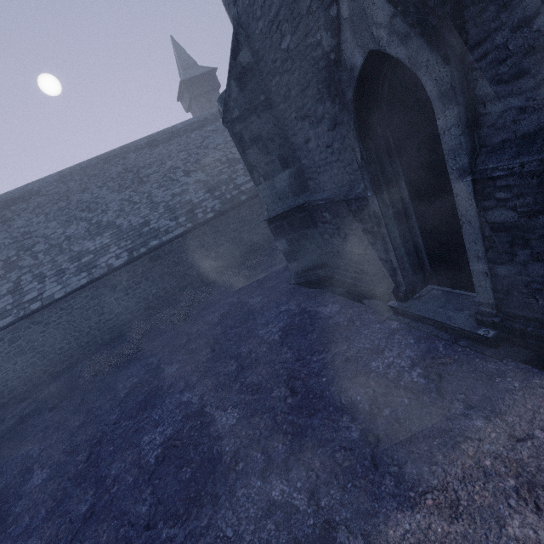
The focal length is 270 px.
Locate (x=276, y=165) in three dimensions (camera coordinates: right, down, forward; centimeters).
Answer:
(12, -264, 672)

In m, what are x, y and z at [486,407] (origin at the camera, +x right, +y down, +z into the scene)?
(2.52, 1.59, 3.20)

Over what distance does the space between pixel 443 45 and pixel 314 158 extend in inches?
123

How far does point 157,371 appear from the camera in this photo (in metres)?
7.83

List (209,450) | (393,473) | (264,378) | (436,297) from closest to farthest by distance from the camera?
(393,473) < (209,450) < (436,297) < (264,378)

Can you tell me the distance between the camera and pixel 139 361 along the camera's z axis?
9.08 metres

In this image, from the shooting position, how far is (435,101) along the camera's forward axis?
307 cm

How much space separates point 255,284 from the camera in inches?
423

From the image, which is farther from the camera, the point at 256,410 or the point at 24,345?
the point at 24,345

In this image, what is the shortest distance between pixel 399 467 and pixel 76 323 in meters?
13.9

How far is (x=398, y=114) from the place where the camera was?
412 cm

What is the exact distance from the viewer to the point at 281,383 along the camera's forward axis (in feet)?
16.7

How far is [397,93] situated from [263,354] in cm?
540

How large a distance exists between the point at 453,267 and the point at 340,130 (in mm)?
3114

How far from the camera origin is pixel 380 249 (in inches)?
206

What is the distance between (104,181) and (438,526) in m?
19.1

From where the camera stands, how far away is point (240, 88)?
6.18 meters

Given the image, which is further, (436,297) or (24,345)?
(24,345)

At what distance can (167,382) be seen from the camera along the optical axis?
23.2 feet

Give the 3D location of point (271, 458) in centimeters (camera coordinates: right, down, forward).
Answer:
(-1, 264, 385)

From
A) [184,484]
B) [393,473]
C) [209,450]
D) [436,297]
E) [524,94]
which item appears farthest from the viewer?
[436,297]

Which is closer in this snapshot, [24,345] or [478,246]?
[478,246]

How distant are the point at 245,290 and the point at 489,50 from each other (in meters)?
9.08
